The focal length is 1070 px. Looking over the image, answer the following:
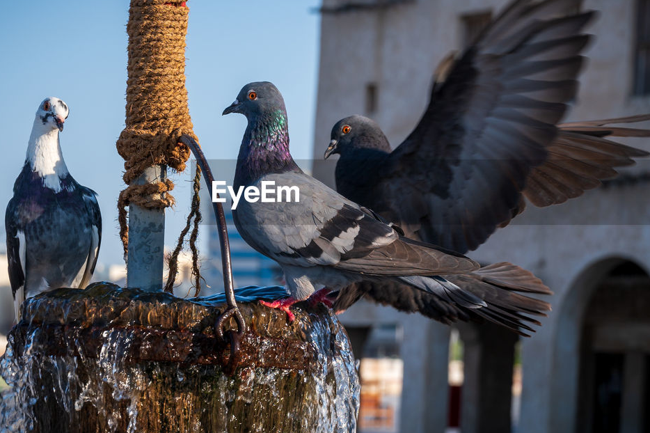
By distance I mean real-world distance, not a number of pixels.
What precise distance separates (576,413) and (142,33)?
47.9 ft

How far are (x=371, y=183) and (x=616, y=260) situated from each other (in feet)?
39.6

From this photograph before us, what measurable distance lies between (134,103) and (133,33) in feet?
0.87

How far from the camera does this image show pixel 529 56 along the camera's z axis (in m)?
3.64

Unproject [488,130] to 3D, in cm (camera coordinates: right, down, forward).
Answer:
(61, -32, 395)

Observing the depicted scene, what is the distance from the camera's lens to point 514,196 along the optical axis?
4.01m

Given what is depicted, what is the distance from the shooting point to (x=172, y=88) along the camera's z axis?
381 cm

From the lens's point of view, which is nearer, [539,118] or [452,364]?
[539,118]

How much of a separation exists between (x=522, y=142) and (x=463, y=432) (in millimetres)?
16574

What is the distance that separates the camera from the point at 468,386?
64.0 ft

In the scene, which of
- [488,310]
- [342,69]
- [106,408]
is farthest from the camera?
[342,69]

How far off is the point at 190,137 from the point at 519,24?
1195mm

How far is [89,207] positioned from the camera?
12.7 feet

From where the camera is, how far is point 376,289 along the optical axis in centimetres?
428

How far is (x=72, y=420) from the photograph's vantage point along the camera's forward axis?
3.37m

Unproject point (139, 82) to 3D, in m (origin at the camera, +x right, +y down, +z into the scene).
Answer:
(-0.67, -0.48, 3.81)

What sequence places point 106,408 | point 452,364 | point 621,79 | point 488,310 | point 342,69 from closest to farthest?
point 106,408, point 488,310, point 621,79, point 342,69, point 452,364

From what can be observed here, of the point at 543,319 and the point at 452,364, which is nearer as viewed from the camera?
the point at 543,319

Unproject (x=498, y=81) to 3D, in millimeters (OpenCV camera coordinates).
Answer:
(619, -483, 3789)

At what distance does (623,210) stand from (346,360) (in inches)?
483

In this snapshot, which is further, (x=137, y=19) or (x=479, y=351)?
(x=479, y=351)

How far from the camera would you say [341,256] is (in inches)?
137

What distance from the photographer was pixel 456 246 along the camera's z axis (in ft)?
14.0
